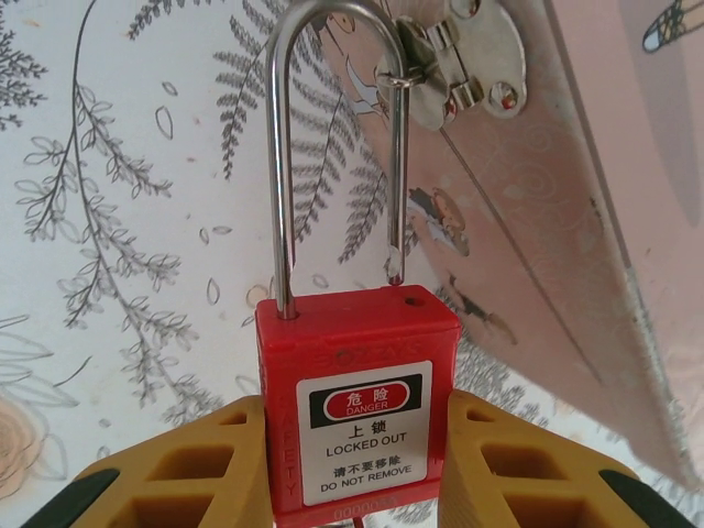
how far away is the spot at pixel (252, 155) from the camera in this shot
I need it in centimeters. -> 13.2 centimeters.
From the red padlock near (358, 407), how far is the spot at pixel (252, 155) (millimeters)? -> 85 millimeters.
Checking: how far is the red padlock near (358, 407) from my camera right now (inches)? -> 3.1 inches.
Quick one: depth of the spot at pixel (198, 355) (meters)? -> 0.139 meters.
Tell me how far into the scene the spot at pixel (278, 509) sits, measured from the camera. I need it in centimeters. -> 8.2 centimeters.
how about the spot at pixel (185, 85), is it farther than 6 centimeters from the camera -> Yes.
